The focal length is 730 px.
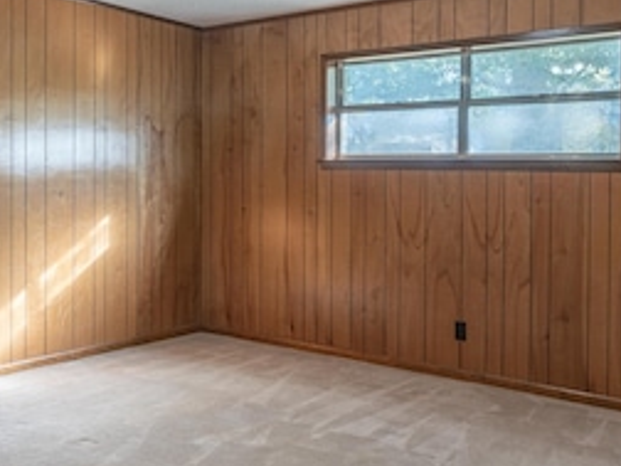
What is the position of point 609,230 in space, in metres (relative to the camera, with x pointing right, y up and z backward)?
(1.62, 0.03, -4.30)

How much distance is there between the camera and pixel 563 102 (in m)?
4.39

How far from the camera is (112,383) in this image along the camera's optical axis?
4.32m

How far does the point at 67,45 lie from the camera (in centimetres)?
470

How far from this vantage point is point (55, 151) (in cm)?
468

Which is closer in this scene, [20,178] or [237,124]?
[20,178]

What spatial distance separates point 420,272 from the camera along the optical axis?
4.88 meters

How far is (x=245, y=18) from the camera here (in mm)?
5457

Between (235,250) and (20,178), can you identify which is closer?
(20,178)

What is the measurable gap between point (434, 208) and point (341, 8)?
61.1 inches

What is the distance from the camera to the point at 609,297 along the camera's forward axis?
14.2 ft

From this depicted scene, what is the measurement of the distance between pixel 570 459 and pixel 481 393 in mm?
1029

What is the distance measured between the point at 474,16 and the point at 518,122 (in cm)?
72

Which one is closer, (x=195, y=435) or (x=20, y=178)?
(x=195, y=435)

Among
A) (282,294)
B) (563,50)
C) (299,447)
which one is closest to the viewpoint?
(299,447)

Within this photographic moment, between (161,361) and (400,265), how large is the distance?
1727mm

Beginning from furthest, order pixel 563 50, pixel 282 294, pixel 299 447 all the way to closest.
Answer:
pixel 282 294 → pixel 563 50 → pixel 299 447

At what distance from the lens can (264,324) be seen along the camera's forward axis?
5616 mm

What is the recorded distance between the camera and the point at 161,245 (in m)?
5.57

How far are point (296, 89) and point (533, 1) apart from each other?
1.71 metres

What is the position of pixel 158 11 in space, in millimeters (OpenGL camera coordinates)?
(-1137, 1651, -5198)

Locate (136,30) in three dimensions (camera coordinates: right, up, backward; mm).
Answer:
(-1316, 1520, -5242)

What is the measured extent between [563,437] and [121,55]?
3692 millimetres
